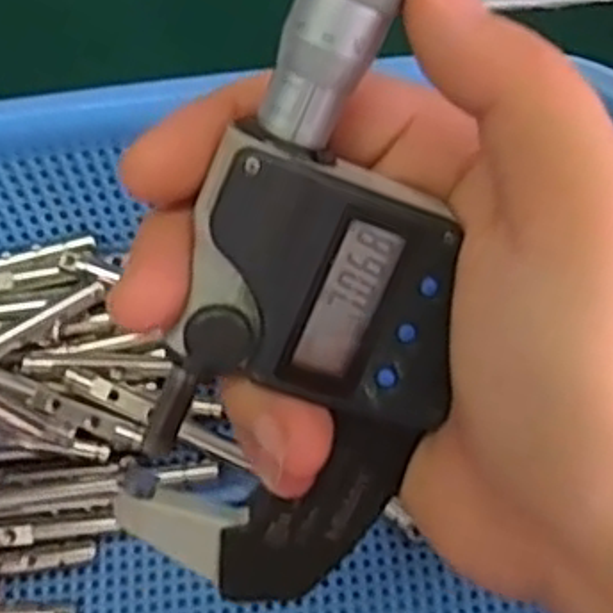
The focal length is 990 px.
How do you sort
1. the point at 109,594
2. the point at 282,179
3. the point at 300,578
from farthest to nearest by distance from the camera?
the point at 109,594
the point at 300,578
the point at 282,179

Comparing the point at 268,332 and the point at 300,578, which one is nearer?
the point at 268,332

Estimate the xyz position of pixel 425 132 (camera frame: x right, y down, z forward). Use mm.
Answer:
(23, -33, 187)

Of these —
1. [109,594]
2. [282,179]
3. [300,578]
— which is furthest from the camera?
[109,594]

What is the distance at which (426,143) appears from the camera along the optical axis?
188 millimetres

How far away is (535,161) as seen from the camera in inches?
6.23

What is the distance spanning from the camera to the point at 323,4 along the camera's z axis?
16.7cm

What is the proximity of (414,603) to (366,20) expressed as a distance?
0.20 metres

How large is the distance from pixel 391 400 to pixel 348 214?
3.7 centimetres

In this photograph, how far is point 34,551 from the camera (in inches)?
12.23

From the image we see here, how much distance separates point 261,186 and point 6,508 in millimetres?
185

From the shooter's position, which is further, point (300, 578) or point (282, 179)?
point (300, 578)

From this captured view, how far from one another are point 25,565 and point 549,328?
20.8 centimetres

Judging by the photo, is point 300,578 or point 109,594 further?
point 109,594

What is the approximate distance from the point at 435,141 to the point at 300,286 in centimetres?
3.9

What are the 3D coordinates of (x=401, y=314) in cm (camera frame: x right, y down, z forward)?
(1.7, 0.1, 18.1)

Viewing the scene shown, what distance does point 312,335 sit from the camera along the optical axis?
18.3cm

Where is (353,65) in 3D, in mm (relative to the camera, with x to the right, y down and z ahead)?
(8, -42, 170)

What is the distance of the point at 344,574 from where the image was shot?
310mm

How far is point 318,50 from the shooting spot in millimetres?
169

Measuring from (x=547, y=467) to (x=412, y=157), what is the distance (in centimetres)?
6.2

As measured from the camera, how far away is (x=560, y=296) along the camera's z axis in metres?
0.16

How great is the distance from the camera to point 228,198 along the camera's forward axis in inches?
6.66
